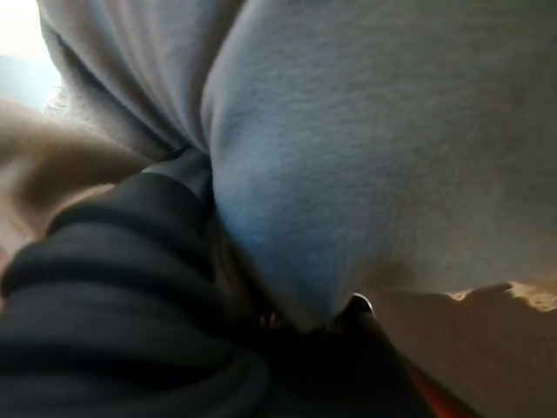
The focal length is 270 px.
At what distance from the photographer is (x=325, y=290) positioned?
70 millimetres

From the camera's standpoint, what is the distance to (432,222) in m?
0.06

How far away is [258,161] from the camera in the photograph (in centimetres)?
6.5

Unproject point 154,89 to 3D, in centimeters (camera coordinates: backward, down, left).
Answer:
(-8.5, -3.2, 3.2)

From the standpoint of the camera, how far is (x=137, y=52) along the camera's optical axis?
0.08 m

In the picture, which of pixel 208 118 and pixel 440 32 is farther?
pixel 208 118

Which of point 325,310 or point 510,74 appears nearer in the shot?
point 510,74

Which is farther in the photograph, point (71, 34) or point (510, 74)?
point (71, 34)

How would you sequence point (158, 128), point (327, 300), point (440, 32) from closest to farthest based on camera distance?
point (440, 32) → point (327, 300) → point (158, 128)

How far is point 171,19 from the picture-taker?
66 millimetres

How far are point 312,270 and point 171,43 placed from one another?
67mm

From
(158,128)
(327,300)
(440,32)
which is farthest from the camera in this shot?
(158,128)

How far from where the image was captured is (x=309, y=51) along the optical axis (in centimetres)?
5.4

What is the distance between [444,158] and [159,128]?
87mm

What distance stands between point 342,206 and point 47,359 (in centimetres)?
5.9

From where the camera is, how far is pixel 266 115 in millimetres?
61

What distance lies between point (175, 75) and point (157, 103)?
0.02 meters

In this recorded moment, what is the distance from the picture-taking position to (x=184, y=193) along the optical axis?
68 millimetres

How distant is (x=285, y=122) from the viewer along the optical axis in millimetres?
60

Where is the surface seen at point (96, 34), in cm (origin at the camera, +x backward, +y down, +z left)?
(-8.6, -4.8, 5.0)

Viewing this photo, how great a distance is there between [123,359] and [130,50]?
8.0 cm

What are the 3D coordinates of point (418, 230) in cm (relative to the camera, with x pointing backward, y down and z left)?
(-6.5, 0.9, -3.8)

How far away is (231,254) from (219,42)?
52mm
